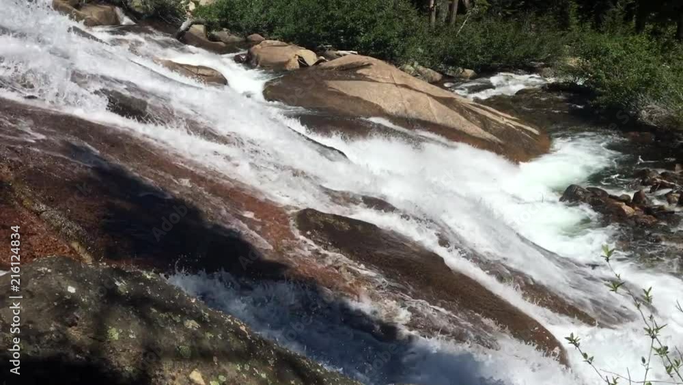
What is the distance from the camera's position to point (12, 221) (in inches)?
151

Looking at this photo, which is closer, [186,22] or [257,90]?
[257,90]

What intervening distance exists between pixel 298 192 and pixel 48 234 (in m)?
3.00

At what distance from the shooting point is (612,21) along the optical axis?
22.9 m

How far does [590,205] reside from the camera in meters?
9.82

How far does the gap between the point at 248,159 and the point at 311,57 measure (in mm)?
8317

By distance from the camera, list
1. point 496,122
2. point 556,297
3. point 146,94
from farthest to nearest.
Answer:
point 496,122 > point 146,94 > point 556,297

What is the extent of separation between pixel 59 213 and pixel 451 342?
3.23 m

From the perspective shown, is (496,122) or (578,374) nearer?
(578,374)

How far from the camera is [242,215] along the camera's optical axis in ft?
18.2

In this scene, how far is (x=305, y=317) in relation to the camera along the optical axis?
4543 mm

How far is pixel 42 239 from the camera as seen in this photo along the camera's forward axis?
3873 millimetres

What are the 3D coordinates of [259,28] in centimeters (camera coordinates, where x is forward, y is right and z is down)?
(1802, -257, -511)

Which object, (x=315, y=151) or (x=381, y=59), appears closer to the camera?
(x=315, y=151)

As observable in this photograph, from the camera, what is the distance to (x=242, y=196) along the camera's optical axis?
589 centimetres

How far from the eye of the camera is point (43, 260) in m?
2.05

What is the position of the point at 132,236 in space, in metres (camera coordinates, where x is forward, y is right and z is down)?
(4.54, -1.64, 0.34)

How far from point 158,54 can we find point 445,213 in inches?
359

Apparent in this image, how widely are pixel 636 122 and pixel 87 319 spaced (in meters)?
14.6

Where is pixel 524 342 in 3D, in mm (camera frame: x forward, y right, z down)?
(5348, 1698, 1385)

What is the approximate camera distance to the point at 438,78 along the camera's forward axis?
17.7 meters

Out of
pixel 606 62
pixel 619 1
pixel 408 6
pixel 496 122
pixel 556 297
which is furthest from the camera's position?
pixel 619 1

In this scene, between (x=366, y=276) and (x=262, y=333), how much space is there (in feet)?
4.23
